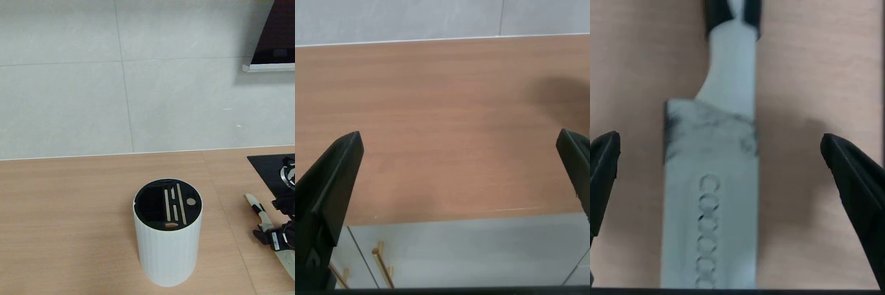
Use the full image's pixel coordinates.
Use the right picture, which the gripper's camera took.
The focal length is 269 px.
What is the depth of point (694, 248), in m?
0.12
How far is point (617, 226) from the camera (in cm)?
13.0
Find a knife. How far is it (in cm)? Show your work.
Pixel: (712, 164)
Edge pixels: (665, 143), (757, 145)
Size in the image = √((757 - 665)² + (145 - 143)²) = 92 px
Real size ≈ 4.4 cm
Distance from the camera = focal length · real size / size in the image = 269 · 4.4 / 92 = 12.9 cm
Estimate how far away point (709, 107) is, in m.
0.13
